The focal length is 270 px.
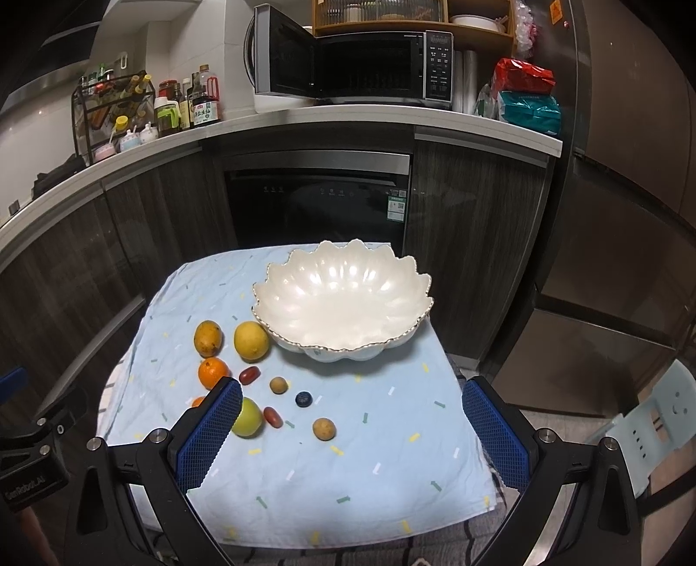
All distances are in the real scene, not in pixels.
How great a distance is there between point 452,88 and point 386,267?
22.69 inches

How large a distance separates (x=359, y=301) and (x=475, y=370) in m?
0.67

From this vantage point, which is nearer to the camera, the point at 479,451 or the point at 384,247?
the point at 479,451

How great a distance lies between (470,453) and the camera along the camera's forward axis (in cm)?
26.0

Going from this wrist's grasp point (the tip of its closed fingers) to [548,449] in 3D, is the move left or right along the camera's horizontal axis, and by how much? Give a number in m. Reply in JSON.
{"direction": "right", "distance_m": 0.058}

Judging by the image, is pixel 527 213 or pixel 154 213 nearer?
pixel 527 213

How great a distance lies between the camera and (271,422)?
0.967ft

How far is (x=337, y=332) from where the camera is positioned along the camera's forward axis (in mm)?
418

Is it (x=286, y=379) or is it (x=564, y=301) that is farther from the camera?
(x=564, y=301)

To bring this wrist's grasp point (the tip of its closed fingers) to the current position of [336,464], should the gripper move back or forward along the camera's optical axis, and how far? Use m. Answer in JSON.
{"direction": "forward", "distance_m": 0.132}

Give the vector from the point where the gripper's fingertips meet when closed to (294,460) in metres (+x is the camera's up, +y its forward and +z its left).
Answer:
(-0.149, 0.134, 0.067)

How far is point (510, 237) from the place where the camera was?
22.37 inches

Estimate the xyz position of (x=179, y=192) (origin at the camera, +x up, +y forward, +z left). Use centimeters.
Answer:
(31.9, 63.3, 51.7)

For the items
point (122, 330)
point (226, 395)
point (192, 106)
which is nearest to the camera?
point (226, 395)

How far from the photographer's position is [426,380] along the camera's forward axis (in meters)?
0.35

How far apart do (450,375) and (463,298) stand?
1.429 ft

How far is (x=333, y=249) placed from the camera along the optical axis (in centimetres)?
52.4

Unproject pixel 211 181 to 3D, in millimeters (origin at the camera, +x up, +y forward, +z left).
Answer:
(392, 742, 467)

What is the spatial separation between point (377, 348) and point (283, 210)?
1.945ft

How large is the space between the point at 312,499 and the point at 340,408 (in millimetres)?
125

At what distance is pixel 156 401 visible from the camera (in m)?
0.30

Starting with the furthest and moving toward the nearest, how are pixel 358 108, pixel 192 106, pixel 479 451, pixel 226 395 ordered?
pixel 192 106 → pixel 358 108 → pixel 479 451 → pixel 226 395

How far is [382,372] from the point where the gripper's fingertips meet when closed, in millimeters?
248

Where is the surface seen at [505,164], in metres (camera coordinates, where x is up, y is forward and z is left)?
(0.300, 0.470, -0.342)

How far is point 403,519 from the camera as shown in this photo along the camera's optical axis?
208mm

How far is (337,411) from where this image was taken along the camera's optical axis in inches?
12.52

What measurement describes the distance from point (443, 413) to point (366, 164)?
556 millimetres
